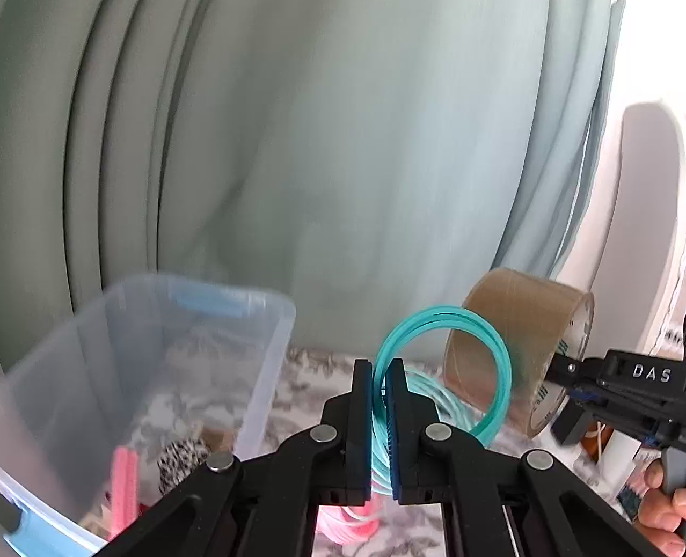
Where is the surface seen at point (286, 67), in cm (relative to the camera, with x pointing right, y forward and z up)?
(-7.6, 35.2, 26.5)

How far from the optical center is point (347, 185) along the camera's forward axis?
0.423 metres

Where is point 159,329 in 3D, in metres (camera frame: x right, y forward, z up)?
(-0.236, 0.372, -0.064)

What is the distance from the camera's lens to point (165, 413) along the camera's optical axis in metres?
0.361

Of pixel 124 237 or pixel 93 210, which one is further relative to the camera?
pixel 124 237

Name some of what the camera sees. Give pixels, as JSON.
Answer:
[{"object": "clear bin", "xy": [143, 375]}]

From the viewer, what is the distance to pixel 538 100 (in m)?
0.344

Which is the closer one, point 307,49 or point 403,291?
point 307,49

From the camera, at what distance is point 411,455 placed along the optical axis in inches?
2.94

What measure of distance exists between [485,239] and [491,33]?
294 mm

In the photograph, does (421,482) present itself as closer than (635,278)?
Yes

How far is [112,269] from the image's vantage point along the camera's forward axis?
0.363m

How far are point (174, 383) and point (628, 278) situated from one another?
696 mm

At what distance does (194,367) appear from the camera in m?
0.462

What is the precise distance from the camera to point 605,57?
303 mm

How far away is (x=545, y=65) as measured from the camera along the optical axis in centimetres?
32.2

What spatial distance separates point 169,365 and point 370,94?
1.559ft

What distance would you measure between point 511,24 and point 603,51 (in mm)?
177
